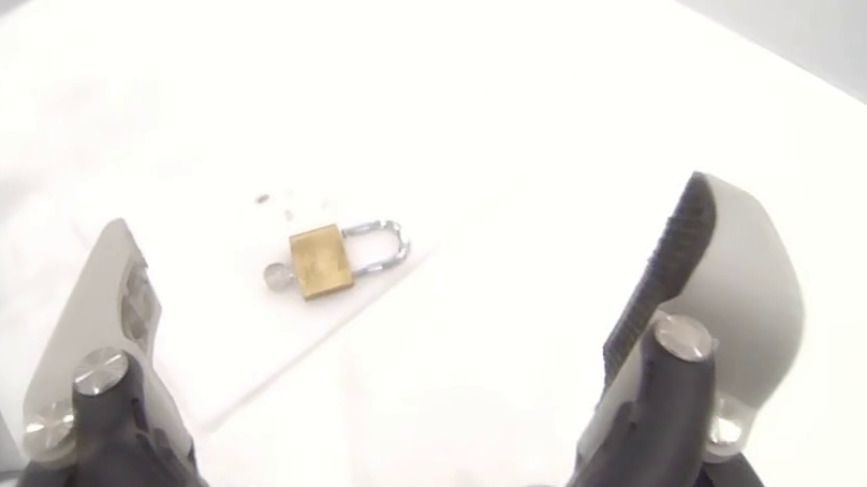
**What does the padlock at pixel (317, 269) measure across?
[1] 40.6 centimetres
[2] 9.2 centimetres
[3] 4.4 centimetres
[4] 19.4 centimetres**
[3] 4.4 centimetres

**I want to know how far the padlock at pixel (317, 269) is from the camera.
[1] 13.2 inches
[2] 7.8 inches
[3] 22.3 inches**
[1] 13.2 inches

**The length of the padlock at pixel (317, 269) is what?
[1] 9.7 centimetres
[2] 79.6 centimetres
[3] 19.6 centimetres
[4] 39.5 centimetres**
[1] 9.7 centimetres

